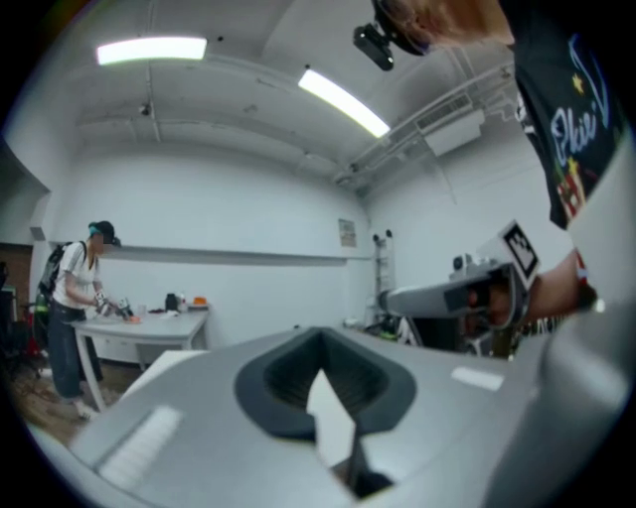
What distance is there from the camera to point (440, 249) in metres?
2.02

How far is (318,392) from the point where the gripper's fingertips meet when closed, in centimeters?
36.1

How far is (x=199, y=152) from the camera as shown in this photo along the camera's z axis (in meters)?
1.59

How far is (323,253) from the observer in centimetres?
244.8

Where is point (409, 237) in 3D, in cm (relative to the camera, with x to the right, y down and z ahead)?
(165.6, -28.1, 248.1)

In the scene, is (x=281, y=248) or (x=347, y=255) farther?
(x=347, y=255)

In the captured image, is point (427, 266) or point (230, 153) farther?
point (427, 266)

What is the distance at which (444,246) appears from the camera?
1969mm

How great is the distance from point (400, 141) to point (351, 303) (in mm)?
2972

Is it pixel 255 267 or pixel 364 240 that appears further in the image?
pixel 364 240

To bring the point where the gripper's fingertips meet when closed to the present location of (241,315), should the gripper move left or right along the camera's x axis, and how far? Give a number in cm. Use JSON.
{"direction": "left", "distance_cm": 98.2}

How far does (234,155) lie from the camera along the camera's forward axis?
1.88 metres

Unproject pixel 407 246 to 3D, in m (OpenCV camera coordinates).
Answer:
(1.626, -0.118, 2.506)

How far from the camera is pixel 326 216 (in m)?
2.63

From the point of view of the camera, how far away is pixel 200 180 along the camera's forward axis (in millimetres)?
1579

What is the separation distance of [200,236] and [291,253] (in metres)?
1.21

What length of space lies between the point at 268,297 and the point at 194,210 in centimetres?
148.0

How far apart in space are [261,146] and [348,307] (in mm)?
3078

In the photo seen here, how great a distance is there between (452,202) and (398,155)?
4.249ft

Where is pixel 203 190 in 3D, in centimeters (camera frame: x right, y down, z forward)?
(-151.0, -81.3, 159.1)

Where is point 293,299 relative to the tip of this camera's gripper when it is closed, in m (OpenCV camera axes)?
(-0.377, 0.625, 2.012)

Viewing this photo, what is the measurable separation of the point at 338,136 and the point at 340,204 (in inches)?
49.66

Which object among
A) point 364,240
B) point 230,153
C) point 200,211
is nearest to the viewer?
point 200,211

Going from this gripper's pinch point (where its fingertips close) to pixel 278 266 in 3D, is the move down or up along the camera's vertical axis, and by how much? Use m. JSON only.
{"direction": "down", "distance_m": 0.139}

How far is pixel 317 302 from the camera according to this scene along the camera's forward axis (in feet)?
7.61

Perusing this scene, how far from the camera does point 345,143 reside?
2.25m

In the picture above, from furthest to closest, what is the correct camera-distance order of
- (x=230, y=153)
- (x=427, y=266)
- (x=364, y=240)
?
(x=364, y=240)
(x=427, y=266)
(x=230, y=153)
